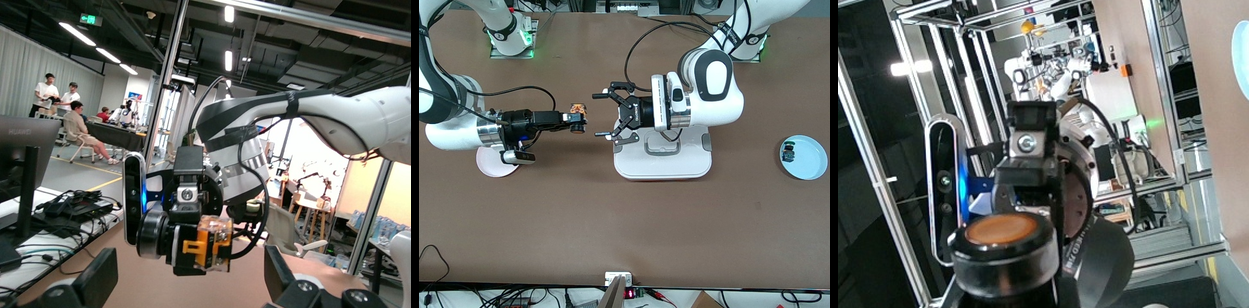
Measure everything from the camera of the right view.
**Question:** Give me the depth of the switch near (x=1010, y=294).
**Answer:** ~129 millimetres

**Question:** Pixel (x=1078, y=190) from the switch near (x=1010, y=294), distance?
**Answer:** ~201 millimetres

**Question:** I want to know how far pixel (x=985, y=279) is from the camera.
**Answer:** ~129 millimetres

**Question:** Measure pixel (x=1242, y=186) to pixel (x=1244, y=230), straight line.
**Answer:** ~170 millimetres

